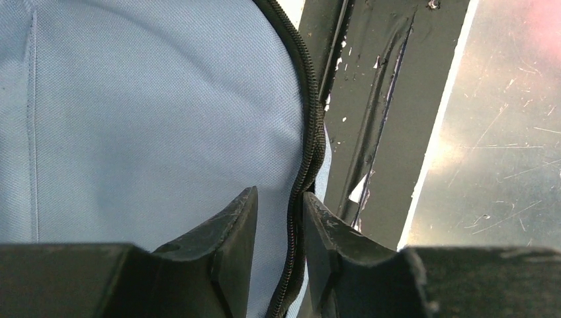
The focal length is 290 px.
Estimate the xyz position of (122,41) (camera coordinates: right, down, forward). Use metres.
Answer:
(-0.088, -0.067, 0.156)

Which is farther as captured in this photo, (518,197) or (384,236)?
(518,197)

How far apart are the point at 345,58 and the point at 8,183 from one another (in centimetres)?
25.5

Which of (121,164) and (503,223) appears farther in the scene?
(503,223)

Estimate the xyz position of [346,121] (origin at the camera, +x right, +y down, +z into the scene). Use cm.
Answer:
(5.9, -3.7, 25.8)

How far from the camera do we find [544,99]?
1.073 feet

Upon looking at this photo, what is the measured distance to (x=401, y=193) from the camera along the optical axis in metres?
0.286

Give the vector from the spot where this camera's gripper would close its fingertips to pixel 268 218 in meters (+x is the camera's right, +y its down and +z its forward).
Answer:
(-0.005, 0.011, 0.003)

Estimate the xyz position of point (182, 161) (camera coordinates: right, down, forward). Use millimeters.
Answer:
(-56, 0, 160)

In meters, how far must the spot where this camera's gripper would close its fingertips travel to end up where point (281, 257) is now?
0.033

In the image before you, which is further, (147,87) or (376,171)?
(376,171)

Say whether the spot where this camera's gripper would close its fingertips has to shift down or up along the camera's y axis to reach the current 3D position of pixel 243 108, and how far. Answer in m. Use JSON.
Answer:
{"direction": "up", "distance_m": 0.046}

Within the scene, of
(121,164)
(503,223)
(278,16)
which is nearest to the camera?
(278,16)

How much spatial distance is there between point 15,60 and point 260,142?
15.0 cm

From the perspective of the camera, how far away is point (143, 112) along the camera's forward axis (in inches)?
6.34

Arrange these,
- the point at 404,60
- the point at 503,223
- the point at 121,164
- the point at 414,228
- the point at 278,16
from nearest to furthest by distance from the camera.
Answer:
the point at 278,16, the point at 121,164, the point at 404,60, the point at 414,228, the point at 503,223

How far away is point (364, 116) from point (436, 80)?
0.284 feet

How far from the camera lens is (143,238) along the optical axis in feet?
0.576

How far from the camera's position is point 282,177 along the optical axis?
0.481ft

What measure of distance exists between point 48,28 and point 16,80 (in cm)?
3.6

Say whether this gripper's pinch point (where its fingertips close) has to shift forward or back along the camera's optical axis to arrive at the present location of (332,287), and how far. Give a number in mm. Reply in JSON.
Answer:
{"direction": "back", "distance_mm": 91}

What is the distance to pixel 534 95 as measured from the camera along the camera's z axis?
12.66 inches

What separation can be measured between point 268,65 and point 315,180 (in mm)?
62

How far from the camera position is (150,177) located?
16.8 centimetres

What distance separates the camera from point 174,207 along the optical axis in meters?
0.167

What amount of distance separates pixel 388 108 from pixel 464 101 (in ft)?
0.309

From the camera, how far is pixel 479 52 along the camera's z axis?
29.0cm
